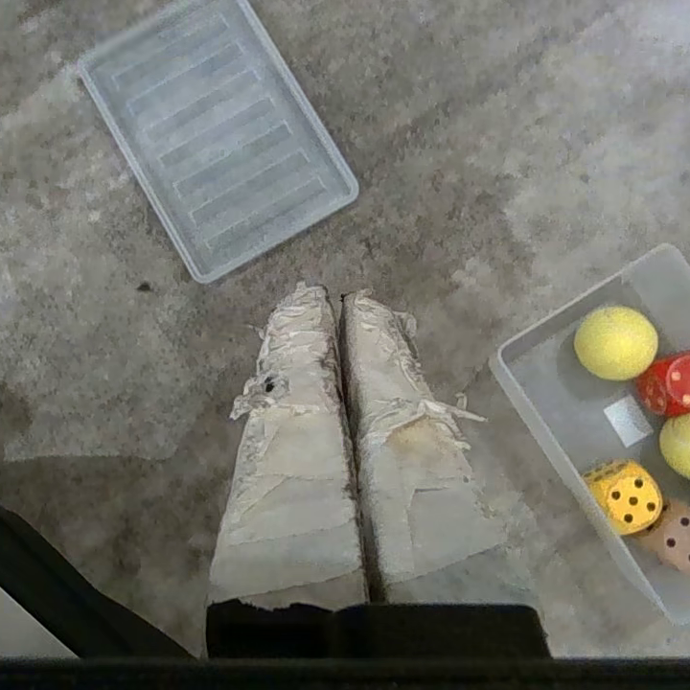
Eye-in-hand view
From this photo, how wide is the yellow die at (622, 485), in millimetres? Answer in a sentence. Measured across, the yellow die at (622, 485) comes to 50 millimeters.
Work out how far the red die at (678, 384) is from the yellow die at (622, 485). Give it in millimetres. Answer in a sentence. The yellow die at (622, 485) lies at a distance from the red die at (678, 384) of about 98 millimeters.
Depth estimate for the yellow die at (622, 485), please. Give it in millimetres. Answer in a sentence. The camera is separated from the yellow die at (622, 485) by 507 millimeters.
